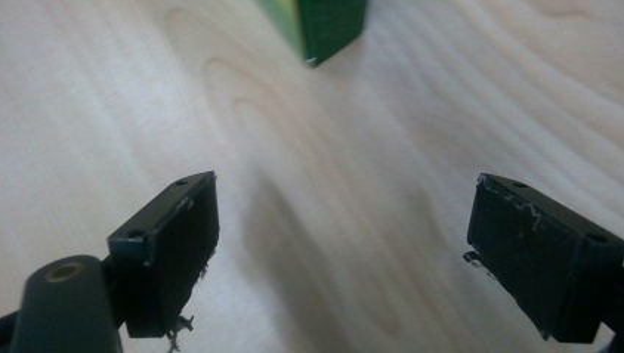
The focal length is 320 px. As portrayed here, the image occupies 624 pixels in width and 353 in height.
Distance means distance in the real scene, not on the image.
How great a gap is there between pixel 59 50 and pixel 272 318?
14.3cm

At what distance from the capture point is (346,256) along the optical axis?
11.8 centimetres

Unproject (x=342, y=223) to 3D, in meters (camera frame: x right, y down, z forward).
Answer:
(0.011, 0.018, 0.120)

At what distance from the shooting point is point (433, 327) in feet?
0.373

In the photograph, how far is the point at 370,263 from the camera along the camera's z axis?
0.386ft

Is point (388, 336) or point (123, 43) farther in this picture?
point (123, 43)

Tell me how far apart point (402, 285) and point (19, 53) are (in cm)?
18.5

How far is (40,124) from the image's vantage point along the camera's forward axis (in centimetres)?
13.3

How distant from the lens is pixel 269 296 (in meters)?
0.118

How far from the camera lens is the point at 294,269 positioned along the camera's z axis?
0.119 m

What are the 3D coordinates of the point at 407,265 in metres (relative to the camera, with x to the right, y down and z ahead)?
(0.035, 0.032, 0.117)

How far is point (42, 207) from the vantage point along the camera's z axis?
12.8 cm

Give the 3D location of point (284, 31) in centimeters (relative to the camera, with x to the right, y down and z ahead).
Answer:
(-1.1, -5.7, 12.7)

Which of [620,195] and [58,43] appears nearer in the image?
[620,195]

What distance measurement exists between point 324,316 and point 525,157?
9.5cm

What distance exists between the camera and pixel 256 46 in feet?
0.431

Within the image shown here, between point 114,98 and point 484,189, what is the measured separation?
14.1 centimetres

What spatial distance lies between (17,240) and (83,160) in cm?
4.0

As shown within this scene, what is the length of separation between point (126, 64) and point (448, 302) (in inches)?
6.22

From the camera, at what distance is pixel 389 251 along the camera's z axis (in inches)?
4.63
